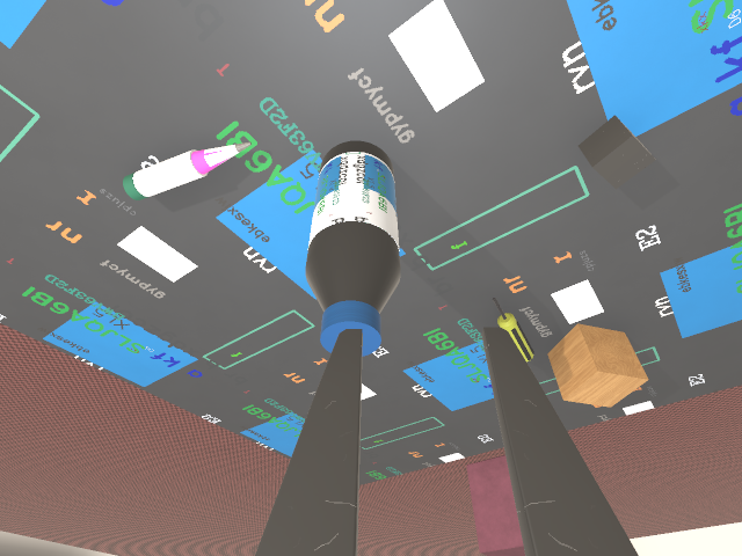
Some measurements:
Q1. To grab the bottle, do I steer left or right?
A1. left

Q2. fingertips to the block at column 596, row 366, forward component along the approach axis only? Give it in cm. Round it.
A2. approximately 16 cm

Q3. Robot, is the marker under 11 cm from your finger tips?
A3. no

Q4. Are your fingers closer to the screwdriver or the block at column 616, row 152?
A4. the block

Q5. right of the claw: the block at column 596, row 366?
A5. yes

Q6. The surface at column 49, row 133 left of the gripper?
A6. yes

